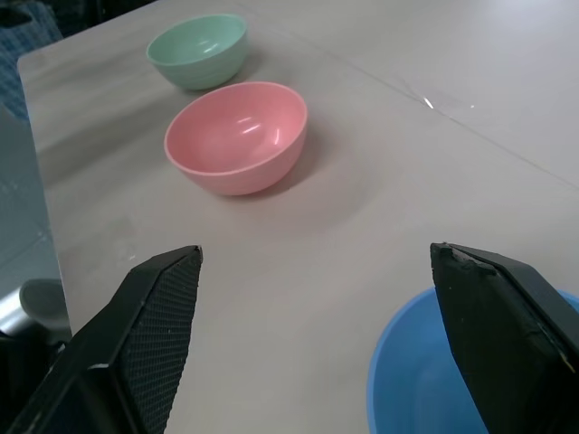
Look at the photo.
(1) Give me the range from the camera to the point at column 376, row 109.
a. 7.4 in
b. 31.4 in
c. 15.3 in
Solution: c
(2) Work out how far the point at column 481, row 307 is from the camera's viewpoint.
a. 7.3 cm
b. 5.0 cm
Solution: a
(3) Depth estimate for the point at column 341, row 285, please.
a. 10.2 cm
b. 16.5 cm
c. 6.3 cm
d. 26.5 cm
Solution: d
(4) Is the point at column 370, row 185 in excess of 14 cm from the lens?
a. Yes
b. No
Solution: a
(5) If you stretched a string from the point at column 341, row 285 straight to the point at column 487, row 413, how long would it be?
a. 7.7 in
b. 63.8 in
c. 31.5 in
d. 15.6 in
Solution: a
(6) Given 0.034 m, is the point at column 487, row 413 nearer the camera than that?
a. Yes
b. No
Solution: b
